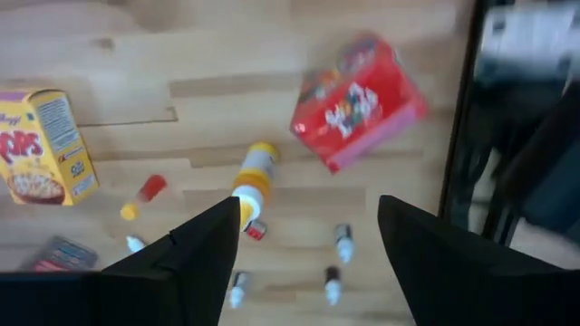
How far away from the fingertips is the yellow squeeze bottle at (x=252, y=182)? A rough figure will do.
15 cm
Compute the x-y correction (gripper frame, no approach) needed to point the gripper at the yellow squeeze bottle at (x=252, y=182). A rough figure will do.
4 cm left / 5 cm down
